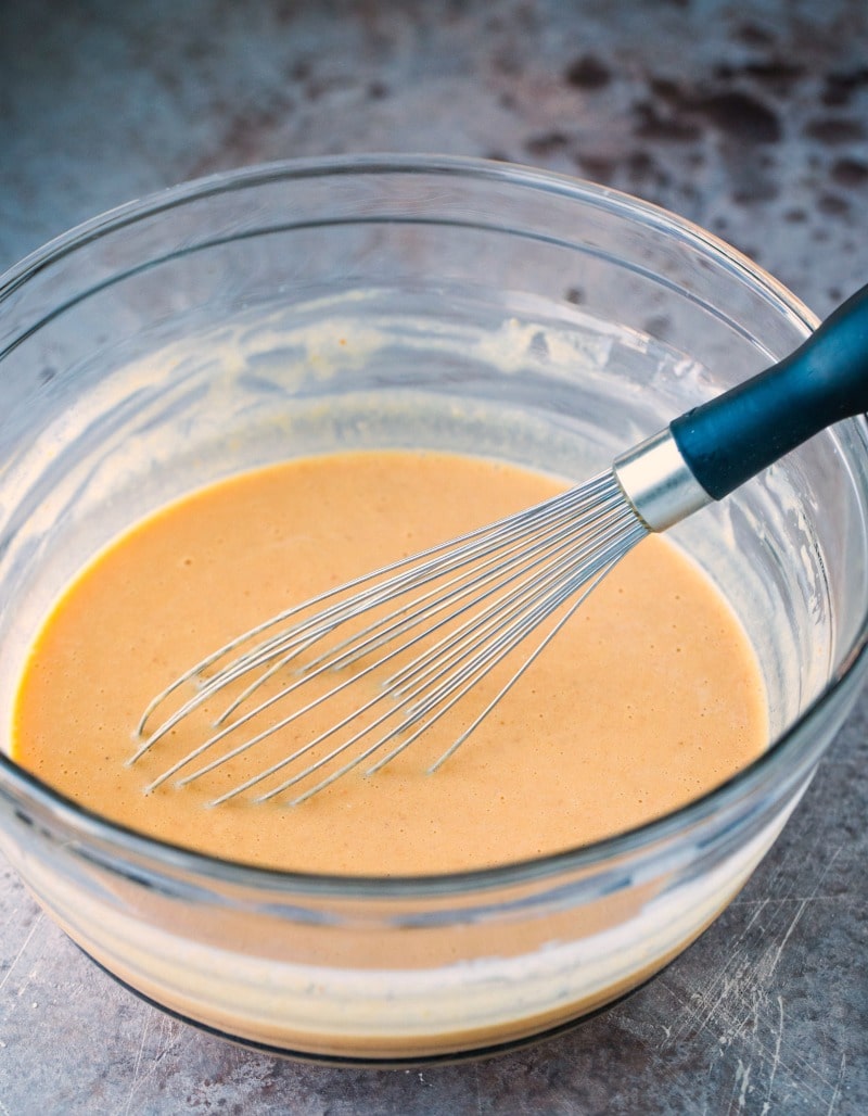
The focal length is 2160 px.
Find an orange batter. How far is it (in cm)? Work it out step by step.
Position in the image: (510, 774)
Endpoints: (36, 646), (761, 708)
Size in the image = √((761 - 36)² + (708 - 646)²) = 728 px
Actual size ≈ 19.8 cm
Depth = focal length × actual size / size in the image = 2160 × 19.8 / 728 = 58.7 cm
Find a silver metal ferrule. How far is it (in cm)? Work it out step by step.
Position in the image: (660, 482)
Endpoints: (636, 445), (683, 518)
Size in the image = √((683 - 636)² + (518 - 445)²) = 87 px
Actual size ≈ 2.0 cm
Depth = focal length × actual size / size in the image = 2160 × 2.0 / 87 = 49.7 cm
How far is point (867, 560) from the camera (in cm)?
50.0
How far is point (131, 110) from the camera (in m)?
0.750
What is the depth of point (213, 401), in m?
0.648
